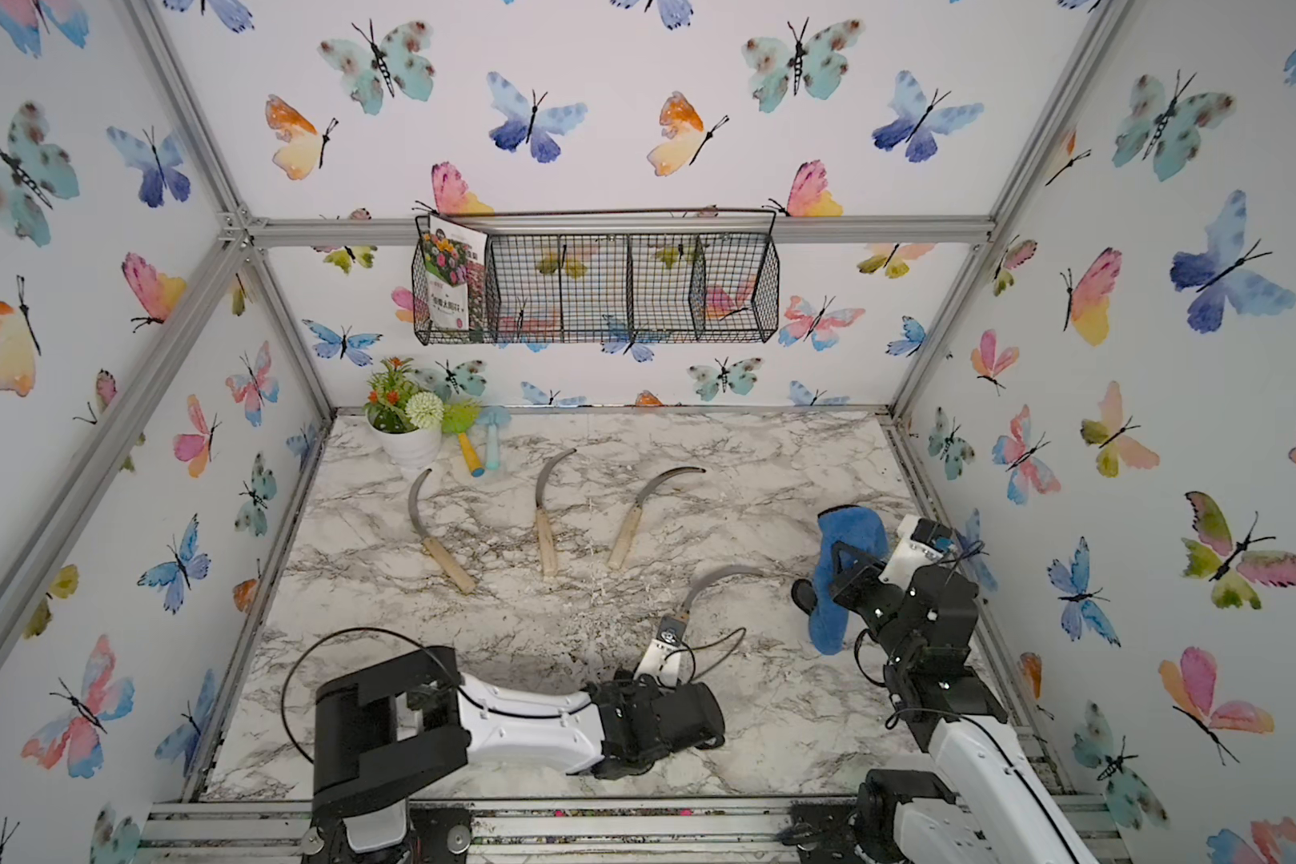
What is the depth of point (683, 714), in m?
0.62
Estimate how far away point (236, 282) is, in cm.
98.4
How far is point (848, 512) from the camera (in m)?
0.82
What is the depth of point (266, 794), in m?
0.79
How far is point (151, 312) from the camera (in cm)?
80.3
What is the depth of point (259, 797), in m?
0.79
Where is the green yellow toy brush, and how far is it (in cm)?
(458, 419), 119.8 cm
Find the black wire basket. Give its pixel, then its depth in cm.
(607, 274), 98.7 cm
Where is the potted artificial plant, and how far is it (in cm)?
(405, 418), 102.9 cm
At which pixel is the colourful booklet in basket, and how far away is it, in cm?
(451, 246), 88.6 cm
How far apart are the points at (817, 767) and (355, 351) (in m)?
1.04
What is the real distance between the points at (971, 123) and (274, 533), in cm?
128.6
